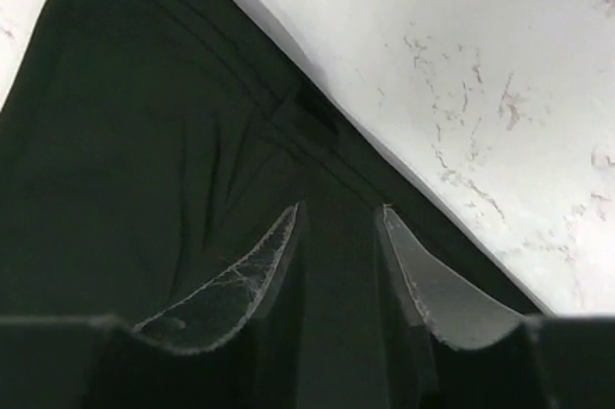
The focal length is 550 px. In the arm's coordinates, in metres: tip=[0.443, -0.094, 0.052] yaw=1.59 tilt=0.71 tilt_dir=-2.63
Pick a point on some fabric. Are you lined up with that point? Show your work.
Fabric: at (157, 136)
Going straight down, the gripper lands at: (382, 180)
Error right in the image ≈ -0.091 m
Error up in the image ≈ 0.007 m
Image right, in the arm's axes = (cos(yaw), sin(yaw)) = (cos(1.59), sin(1.59)) = (-0.019, 1.000)
Image up, in the arm's axes = (-sin(yaw), cos(yaw)) = (-1.000, -0.019)
Move = error right × image right + error up × image up = -0.091 × (-0.019, 1.000) + 0.007 × (-1.000, -0.019) = (-0.005, -0.091) m
New position = tip + move = (0.443, -0.094) + (-0.005, -0.091) = (0.438, -0.185) m
Distance to move = √((-0.005)² + (-0.091)²) = 0.091 m
Lined up (within 0.02 m)? 0.091 ≥ 0.02, so no
